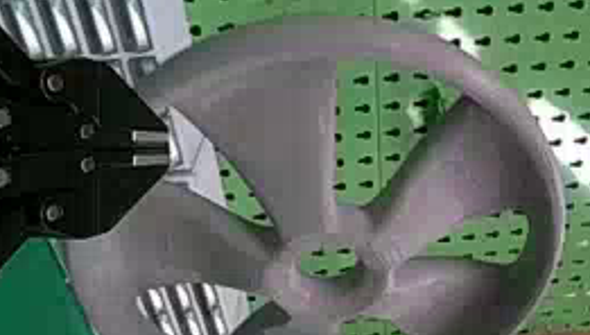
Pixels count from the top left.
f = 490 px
Q1. Out of point <577, 220> and point <295, 132>, which one is the farther away?
A1. point <577, 220>

Q2. Camera-to-point <218, 277> range?
A2. 304mm

Q3. what is distance of point <191, 91> to the camera
A3. 229mm

Q4. Depth-wise, which is further back, point <328, 161> or point <516, 48>?
A4. point <516, 48>

